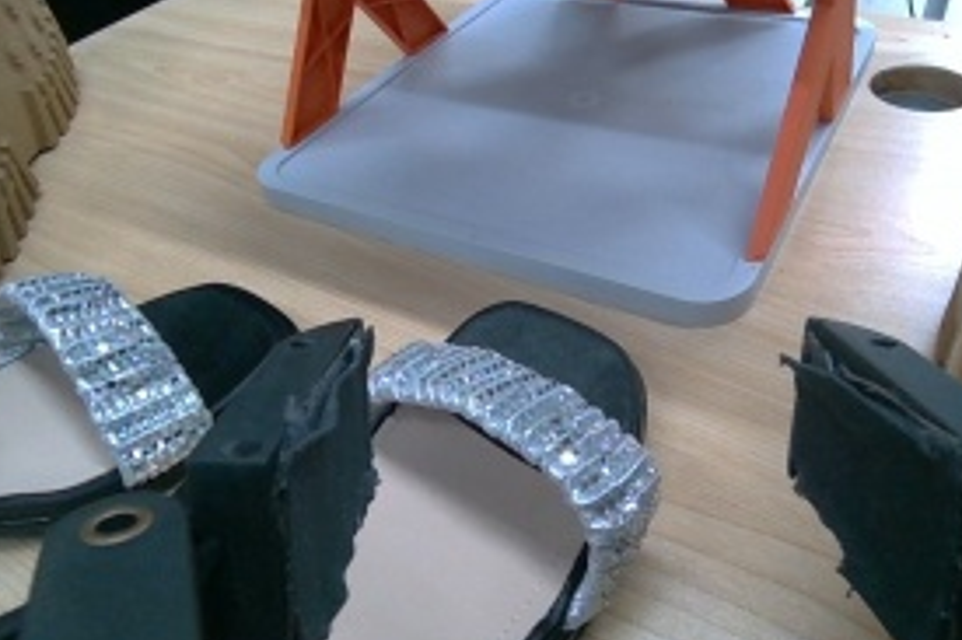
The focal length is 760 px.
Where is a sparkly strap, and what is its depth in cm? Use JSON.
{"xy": [529, 410], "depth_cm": 19.3}
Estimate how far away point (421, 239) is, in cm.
32.4
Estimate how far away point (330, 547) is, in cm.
8.5
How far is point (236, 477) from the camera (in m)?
0.07
